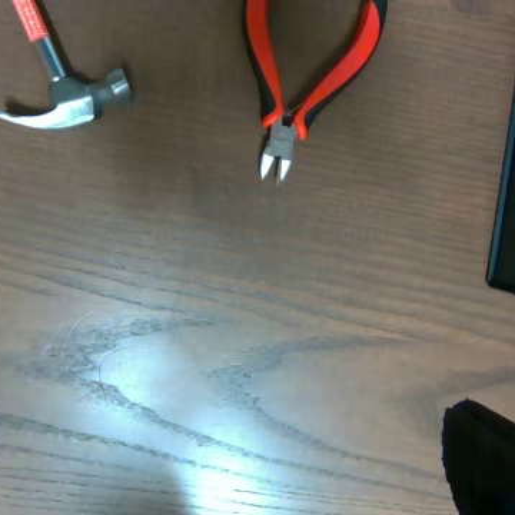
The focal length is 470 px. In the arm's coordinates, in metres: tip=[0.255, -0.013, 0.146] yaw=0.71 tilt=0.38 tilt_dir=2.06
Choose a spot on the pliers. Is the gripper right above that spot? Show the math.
Pliers: pixel (286, 122)
Where the gripper would land: (195, 295)
Gap right in the picture: about 0.045 m
Gap up in the picture: about 0.091 m
Picture right, in the arm's axes = (cos(yaw), sin(yaw)) = (cos(0.71), sin(0.71)) = (0.758, 0.652)
Picture up, in the arm's axes = (-sin(yaw), cos(yaw)) = (-0.652, 0.758)
Move = gap right * picture right + gap up * picture up = 0.045 * (0.758, 0.652) + 0.091 * (-0.652, 0.758) = (-0.025, 0.098) m
Target = tip + move = (0.255, -0.013) + (-0.025, 0.098) = (0.230, 0.085) m
Length of the move = sqrt((-0.025)^2 + 0.098^2) = 0.101 m
Lined up (within 0.02 m)? 0.101 >= 0.02, so no
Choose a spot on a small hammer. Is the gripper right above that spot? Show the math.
Small hammer: pixel (77, 97)
Where the gripper would land: (195, 295)
Gap right in the picture: about -0.059 m
Gap up in the picture: about 0.099 m
Picture right, in the arm's axes = (cos(yaw), sin(yaw)) = (cos(0.71), sin(0.71)) = (0.758, 0.652)
Picture up, in the arm's axes = (-sin(yaw), cos(yaw)) = (-0.652, 0.758)
Move = gap right * picture right + gap up * picture up = -0.059 * (0.758, 0.652) + 0.099 * (-0.652, 0.758) = (-0.109, 0.037) m
Target = tip + move = (0.255, -0.013) + (-0.109, 0.037) = (0.146, 0.024) m
Length of the move = sqrt((-0.109)^2 + 0.037^2) = 0.115 m
Lined up (within 0.02 m)? 0.115 >= 0.02, so no
